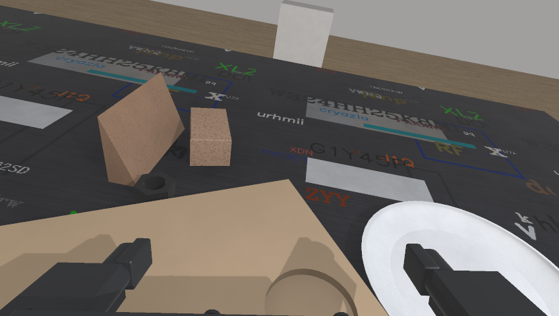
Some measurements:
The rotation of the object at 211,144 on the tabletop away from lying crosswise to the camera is 77 degrees.
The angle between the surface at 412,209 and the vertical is 59 degrees.
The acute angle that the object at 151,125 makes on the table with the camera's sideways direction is 83 degrees.
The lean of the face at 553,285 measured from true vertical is 68 degrees.
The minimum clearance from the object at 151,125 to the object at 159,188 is 0.5 cm.
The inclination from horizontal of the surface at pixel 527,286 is 1 degree.
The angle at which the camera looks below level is 33 degrees.
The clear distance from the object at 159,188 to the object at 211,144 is 3.3 cm.
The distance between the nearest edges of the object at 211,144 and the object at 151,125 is 0.7 cm.
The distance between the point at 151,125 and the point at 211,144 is 5.7 cm.
